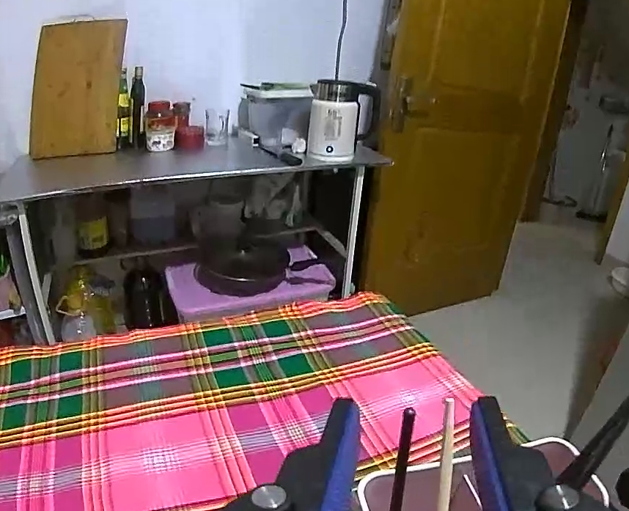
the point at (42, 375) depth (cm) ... 46
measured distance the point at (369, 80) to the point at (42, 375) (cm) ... 161
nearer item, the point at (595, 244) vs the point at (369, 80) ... point at (369, 80)
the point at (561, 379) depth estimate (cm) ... 153
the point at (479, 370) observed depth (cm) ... 157
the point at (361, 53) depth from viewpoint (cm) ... 165
